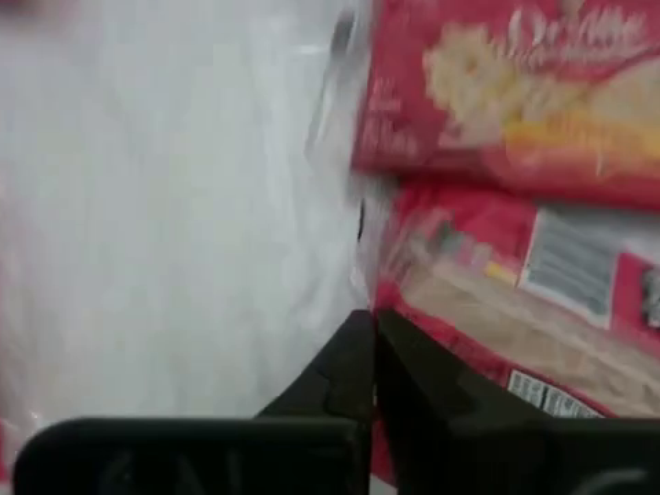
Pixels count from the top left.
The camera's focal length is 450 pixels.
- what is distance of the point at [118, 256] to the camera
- It's 5.7in away.
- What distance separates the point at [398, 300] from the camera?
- Maybe 5.3in.
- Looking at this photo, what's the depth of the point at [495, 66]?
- About 6.4in.
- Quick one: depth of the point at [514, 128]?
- The point at [514, 128] sits about 6.1in away.
